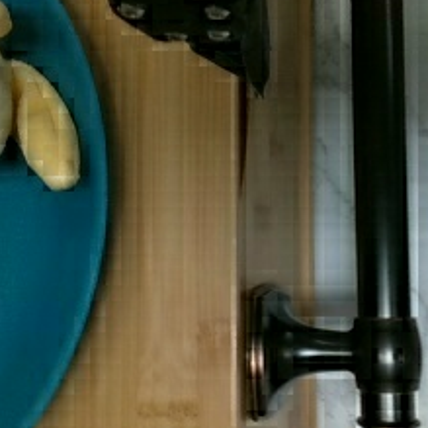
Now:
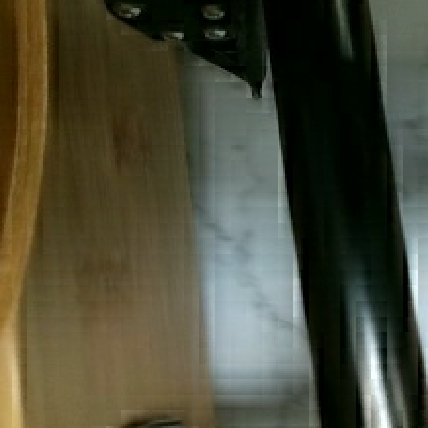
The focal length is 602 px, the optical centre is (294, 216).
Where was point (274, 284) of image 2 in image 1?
hidden
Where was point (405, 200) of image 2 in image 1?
out of view
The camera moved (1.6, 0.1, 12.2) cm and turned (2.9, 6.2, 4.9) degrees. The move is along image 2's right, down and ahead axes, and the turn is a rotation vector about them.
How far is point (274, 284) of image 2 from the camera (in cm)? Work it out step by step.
In image 1: hidden, so can't triangulate
Depth by eye ~ 20.4 cm
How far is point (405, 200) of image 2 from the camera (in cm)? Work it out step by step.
In image 1: out of view, so can't triangulate
Depth by eye ~ 20.0 cm
